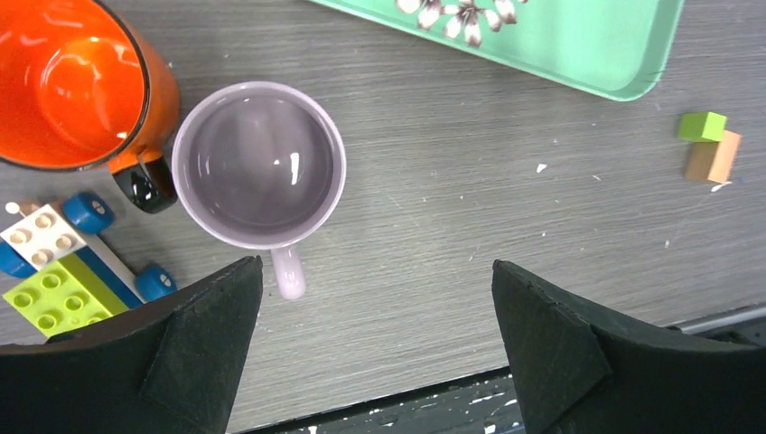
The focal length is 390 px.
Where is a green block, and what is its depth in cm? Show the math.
Pixel: (703, 126)
Edge pixels: (702, 112), (702, 141)
Span in pixels = 141 - 112 = 29 px
True span ≈ 2.9 cm
Distance = focal length · true span / span in pixels = 390 · 2.9 / 29 = 39.0 cm
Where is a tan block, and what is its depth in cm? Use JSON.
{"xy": [711, 162], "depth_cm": 38.3}
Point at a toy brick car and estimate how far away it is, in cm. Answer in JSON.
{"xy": [80, 287], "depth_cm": 21.2}
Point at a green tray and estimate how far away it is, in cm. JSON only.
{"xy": [592, 44], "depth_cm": 34.4}
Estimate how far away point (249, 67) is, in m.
0.28
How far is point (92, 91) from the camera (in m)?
0.25
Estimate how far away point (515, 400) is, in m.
0.39
